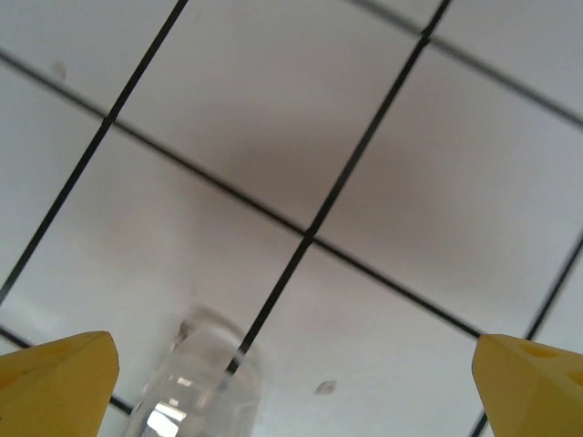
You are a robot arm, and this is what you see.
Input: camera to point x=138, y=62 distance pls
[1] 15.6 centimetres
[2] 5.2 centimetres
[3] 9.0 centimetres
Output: [1] 15.6 centimetres
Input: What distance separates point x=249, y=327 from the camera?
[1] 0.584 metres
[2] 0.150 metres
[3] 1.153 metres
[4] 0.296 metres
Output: [2] 0.150 metres
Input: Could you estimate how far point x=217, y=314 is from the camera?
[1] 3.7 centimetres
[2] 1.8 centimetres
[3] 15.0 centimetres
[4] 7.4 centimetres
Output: [3] 15.0 centimetres
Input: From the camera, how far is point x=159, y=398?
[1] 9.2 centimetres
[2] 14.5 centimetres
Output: [2] 14.5 centimetres
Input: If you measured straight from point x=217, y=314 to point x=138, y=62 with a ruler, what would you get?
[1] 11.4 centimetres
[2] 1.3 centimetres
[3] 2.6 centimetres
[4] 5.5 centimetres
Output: [1] 11.4 centimetres
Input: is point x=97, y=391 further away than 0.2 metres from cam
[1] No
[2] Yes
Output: [1] No
